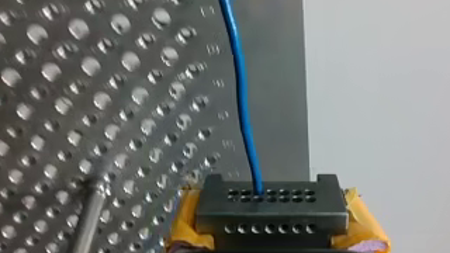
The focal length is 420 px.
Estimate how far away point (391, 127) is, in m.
1.07
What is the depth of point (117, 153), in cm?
24.8
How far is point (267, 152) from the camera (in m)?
0.26
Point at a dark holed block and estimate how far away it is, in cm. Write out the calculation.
Position in the image: (288, 218)
Opposite edges: (197, 211), (346, 211)
Apparent size = 346 - 197 = 149 px
Physical size ≈ 4.0 cm
Depth = focal length · physical size / apparent size = 420 · 4.0 / 149 = 11.3 cm
